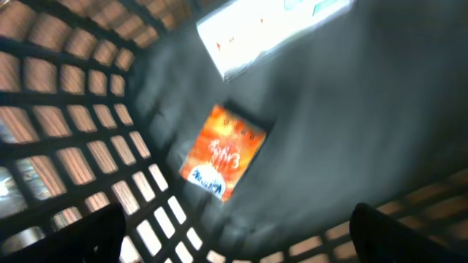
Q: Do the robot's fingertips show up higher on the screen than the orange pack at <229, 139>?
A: no
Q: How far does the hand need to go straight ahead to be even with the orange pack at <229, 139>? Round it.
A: 11 centimetres
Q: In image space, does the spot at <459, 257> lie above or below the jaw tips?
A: below
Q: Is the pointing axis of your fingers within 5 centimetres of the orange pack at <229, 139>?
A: yes
